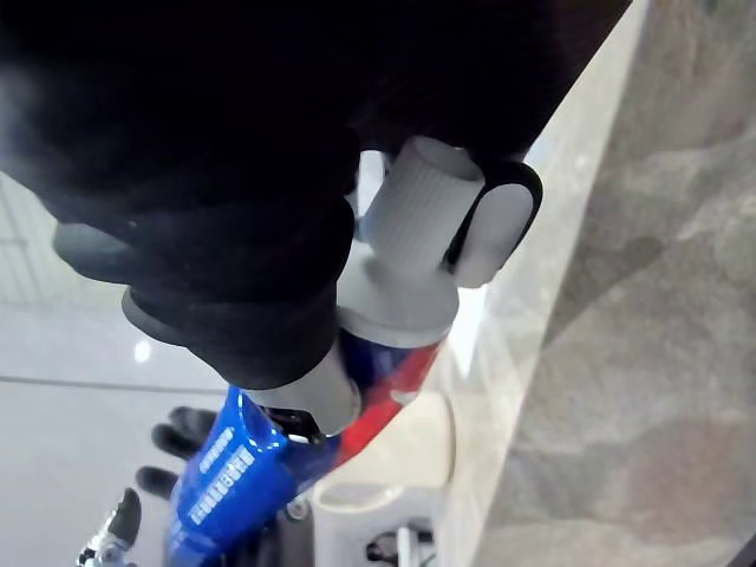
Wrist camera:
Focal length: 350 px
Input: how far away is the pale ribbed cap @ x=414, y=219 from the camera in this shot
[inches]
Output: About 3.3 in.
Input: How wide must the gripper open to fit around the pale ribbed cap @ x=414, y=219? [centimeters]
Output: About 2.1 cm.
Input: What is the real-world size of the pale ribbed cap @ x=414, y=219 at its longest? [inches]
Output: About 1.3 in.
